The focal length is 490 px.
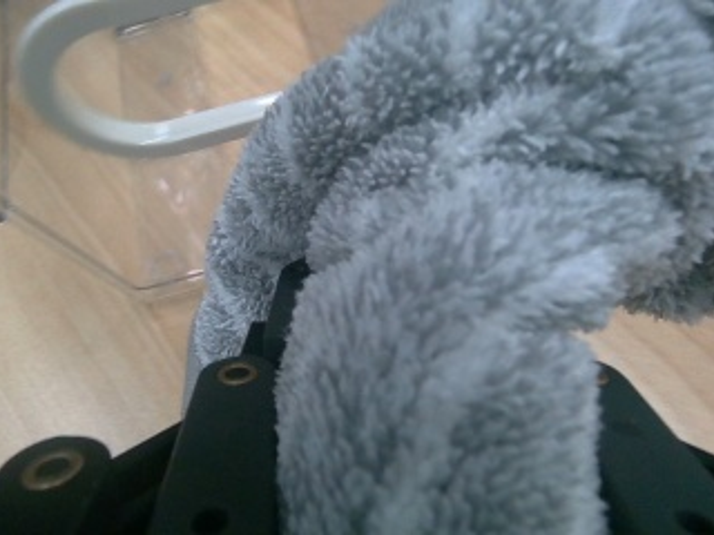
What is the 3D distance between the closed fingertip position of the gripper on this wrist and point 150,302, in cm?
12.4

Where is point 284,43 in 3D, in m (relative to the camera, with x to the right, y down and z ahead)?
(-0.037, -0.114, 0.245)

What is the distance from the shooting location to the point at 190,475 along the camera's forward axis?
0.197ft

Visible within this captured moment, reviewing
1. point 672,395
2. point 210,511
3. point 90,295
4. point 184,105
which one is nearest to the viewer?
point 210,511

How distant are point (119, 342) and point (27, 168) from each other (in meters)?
0.104

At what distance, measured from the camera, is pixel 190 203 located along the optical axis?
0.213m

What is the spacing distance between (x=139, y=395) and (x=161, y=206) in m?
0.083

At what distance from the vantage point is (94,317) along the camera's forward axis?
19.6cm

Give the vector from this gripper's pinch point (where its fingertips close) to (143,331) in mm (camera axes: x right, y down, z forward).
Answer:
(-91, 19, 80)

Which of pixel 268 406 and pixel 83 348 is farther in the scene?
pixel 83 348

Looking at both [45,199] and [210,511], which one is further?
[45,199]

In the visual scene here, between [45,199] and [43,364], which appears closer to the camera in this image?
[43,364]

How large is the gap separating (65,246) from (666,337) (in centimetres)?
24.7

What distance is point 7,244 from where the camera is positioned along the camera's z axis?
21.0 centimetres

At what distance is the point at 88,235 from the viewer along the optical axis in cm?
21.0

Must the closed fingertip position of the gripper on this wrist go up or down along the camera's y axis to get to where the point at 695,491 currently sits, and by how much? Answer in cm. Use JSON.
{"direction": "down", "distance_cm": 2.1}

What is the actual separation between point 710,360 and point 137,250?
229mm

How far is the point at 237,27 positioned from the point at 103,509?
0.811 feet

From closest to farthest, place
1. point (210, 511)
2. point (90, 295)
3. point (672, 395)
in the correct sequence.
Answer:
point (210, 511) → point (672, 395) → point (90, 295)

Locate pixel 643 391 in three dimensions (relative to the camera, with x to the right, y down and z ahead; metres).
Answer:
(0.103, 0.045, 0.177)

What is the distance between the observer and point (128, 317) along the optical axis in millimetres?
195

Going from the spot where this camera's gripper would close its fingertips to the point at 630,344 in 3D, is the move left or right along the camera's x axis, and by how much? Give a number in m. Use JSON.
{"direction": "right", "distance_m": 0.097}

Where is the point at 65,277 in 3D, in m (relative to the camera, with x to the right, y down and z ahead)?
(-0.125, 0.004, 0.203)

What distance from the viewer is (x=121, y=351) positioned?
19.0 centimetres

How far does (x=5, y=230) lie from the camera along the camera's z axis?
21.3 cm

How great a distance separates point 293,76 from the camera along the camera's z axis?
0.237 metres

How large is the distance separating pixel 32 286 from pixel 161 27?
0.150 m
